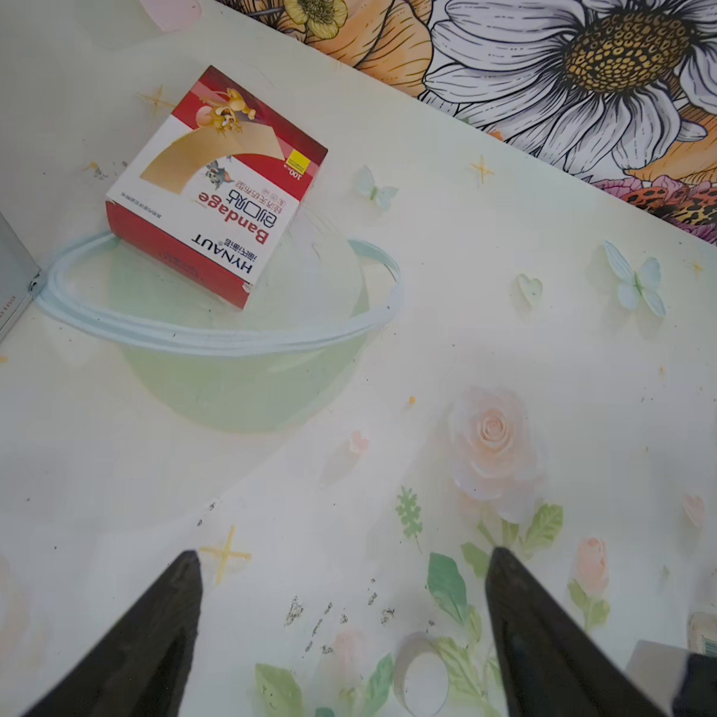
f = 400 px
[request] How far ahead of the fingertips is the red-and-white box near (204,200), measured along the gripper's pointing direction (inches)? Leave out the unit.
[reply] 8.7
